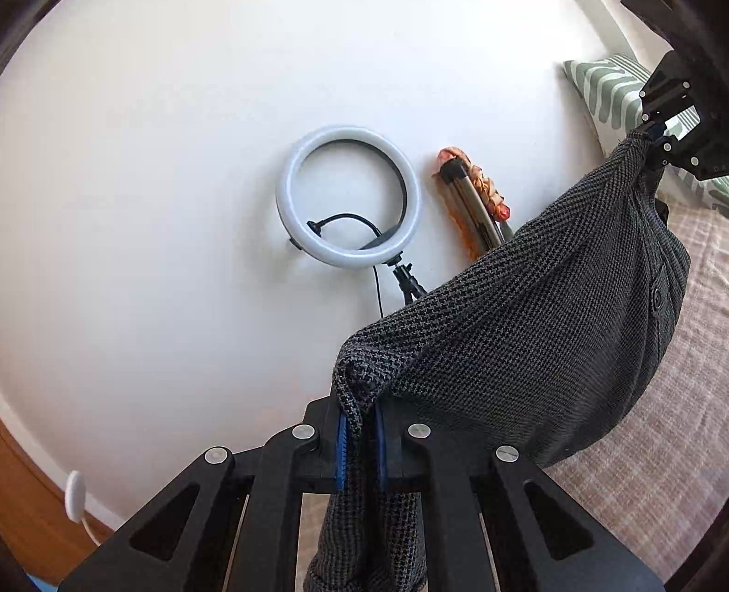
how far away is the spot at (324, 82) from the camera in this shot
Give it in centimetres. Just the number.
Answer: 41.4
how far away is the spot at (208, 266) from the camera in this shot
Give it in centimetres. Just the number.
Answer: 48.3
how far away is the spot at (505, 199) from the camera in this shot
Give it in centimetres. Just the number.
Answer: 56.1
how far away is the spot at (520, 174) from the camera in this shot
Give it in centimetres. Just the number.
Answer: 54.9
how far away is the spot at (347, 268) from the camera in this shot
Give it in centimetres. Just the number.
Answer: 45.2
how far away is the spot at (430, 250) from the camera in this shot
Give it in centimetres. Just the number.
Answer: 56.3
